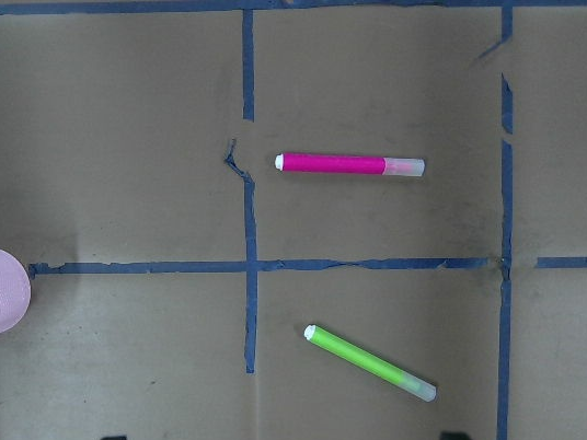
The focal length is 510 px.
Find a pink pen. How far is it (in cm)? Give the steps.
Location: (286, 161)
Opposite edges: (275, 161), (424, 168)
Size in the image = √((424 - 275)² + (168 - 161)²) = 149 px
Real size ≈ 13.5 cm
Depth = focal length · real size / size in the image = 510 · 13.5 / 149 = 46.2 cm
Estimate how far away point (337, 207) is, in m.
0.47
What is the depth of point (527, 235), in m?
0.47
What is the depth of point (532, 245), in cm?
47.2
